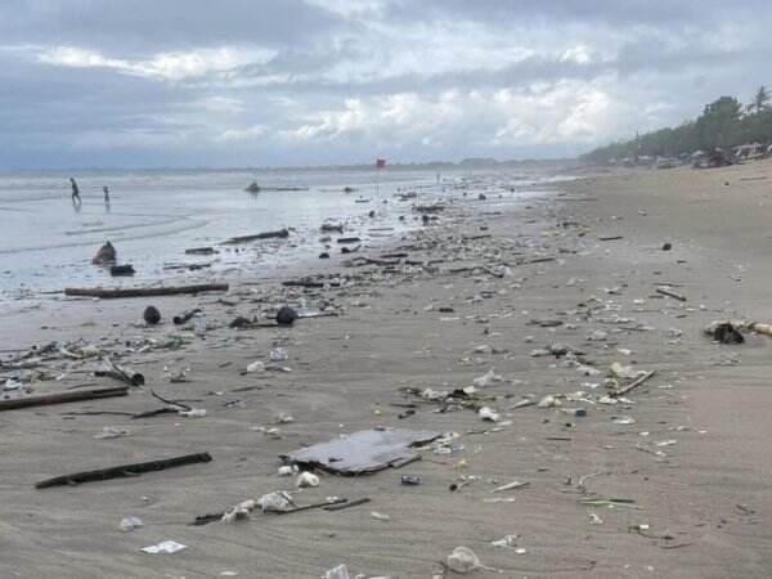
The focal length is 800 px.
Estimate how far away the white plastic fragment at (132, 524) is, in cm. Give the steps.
Endpoints: (118, 526), (143, 521)
Actual size ~ 13.4 cm
Apparent size = sqrt((143 - 118)**2 + (526 - 521)**2) = 25 px
Depth = focal length * actual size / apparent size = 800 * 13.4 / 25 = 428.8 cm
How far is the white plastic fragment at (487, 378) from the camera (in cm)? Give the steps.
Endpoints: (472, 384), (501, 374)
Actual size ~ 27.5 cm
Apparent size = sqrt((501 - 472)**2 + (384 - 374)**2) = 31 px
Depth = focal length * actual size / apparent size = 800 * 27.5 / 31 = 709.7 cm
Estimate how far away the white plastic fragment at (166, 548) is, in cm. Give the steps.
Endpoints: (141, 548), (186, 546)
Actual size ~ 22.7 cm
Apparent size = sqrt((186 - 141)**2 + (548 - 546)**2) = 45 px
Depth = focal length * actual size / apparent size = 800 * 22.7 / 45 = 403.6 cm
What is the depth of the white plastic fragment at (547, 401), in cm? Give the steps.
Endpoints: (537, 403), (561, 403)
Actual size ~ 19.5 cm
Apparent size = 561 - 537 = 24 px
Depth = focal length * actual size / apparent size = 800 * 19.5 / 24 = 650.0 cm
